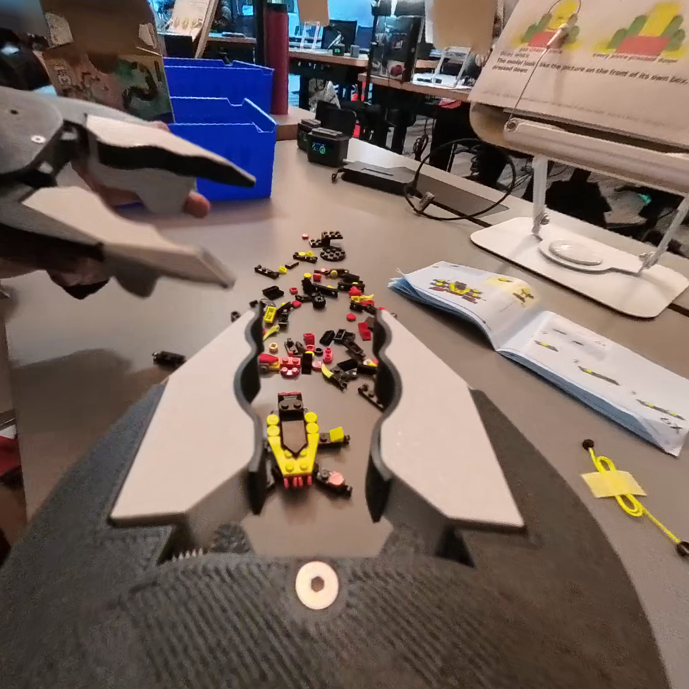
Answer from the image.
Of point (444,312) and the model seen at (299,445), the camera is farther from point (444,312).
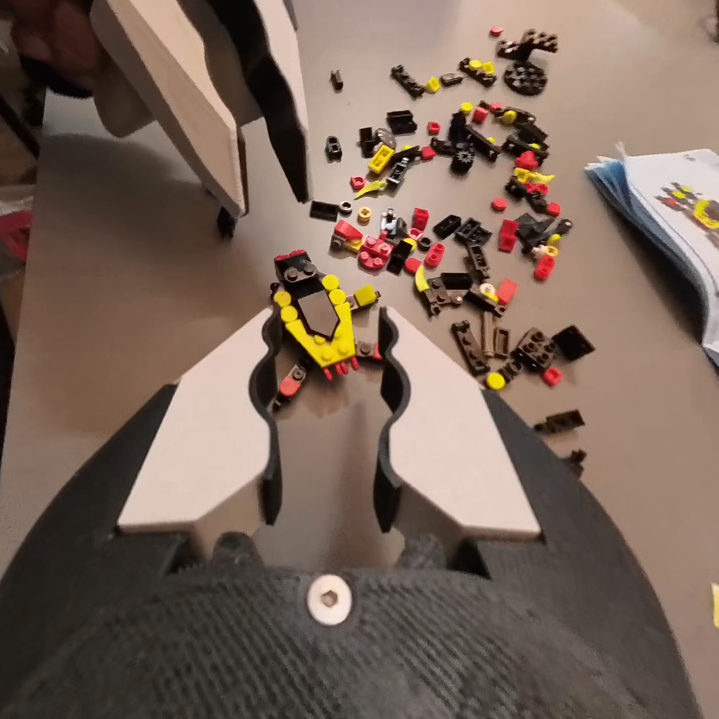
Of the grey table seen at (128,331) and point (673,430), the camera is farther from point (673,430).
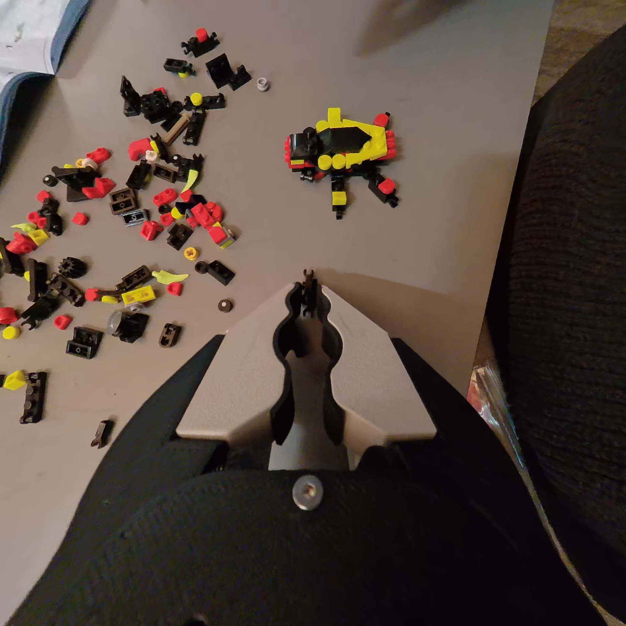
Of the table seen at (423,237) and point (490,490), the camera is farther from the table seen at (423,237).
